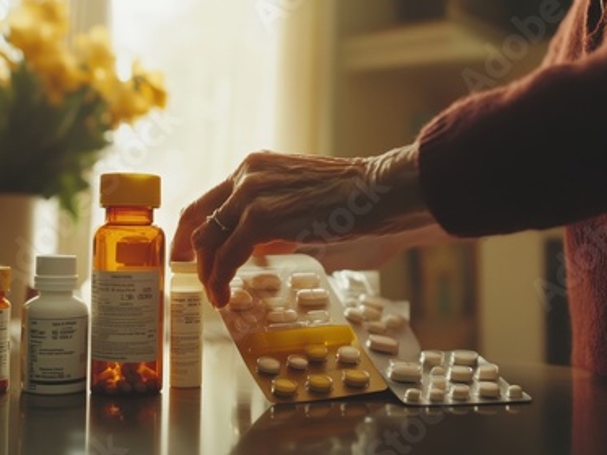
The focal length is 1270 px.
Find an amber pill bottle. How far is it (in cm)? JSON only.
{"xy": [127, 288], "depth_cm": 68.4}
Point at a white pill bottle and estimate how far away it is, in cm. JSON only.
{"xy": [54, 330], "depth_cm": 67.8}
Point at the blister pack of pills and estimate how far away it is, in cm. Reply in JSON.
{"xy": [414, 359], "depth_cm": 74.9}
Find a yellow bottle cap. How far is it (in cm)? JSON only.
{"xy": [131, 189], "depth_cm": 68.0}
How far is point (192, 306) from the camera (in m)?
0.72
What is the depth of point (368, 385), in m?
0.70
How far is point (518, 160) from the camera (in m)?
0.62
